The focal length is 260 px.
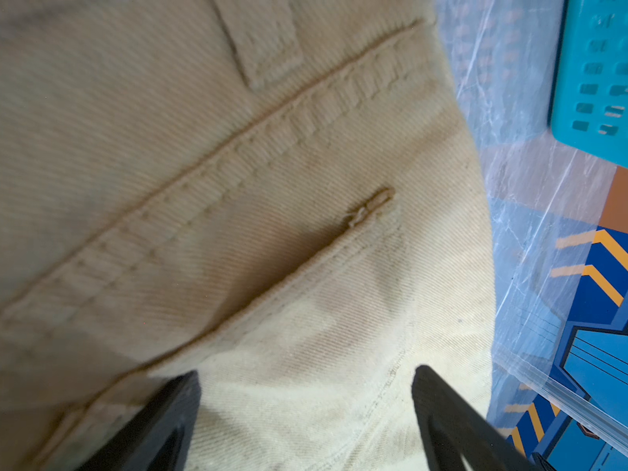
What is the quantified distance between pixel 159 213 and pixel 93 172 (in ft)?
0.052

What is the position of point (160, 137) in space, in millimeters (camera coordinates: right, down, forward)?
(-38, -23, 65)

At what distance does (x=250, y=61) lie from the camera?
68mm

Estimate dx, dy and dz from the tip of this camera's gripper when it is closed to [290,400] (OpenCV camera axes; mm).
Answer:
(-8, 15, 15)

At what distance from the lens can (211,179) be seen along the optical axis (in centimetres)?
7.2

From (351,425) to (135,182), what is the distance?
0.491 feet

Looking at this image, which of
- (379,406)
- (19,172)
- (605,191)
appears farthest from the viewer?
(605,191)

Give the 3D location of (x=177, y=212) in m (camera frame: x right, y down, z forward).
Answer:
(-0.037, -0.006, 0.071)

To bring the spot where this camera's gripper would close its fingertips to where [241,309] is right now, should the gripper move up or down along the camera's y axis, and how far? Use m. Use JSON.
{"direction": "up", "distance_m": 0.026}

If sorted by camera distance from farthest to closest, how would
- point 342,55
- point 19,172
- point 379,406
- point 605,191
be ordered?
point 605,191 → point 379,406 → point 342,55 → point 19,172

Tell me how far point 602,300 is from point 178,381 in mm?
716

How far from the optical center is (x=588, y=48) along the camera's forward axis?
5.68 inches

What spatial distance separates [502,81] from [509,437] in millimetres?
970

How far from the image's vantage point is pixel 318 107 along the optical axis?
0.262ft

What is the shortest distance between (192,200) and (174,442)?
2.72 inches

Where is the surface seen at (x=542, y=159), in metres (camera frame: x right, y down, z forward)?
(0.170, -0.053, 0.200)

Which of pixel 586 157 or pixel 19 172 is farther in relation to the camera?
pixel 586 157

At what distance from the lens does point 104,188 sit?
0.062 meters

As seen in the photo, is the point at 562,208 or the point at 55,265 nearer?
the point at 55,265

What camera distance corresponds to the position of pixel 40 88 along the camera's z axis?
2.02 inches

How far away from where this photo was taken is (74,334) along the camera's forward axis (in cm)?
6.8

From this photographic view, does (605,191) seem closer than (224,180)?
No

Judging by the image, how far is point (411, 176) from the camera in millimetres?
103

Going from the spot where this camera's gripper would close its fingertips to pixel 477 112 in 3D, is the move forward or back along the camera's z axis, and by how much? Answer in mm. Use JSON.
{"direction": "forward", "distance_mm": 39}

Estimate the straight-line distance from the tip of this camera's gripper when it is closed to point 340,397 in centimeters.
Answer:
4.0

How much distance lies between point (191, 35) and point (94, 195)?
0.043 meters

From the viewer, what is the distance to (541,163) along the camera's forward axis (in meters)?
0.202
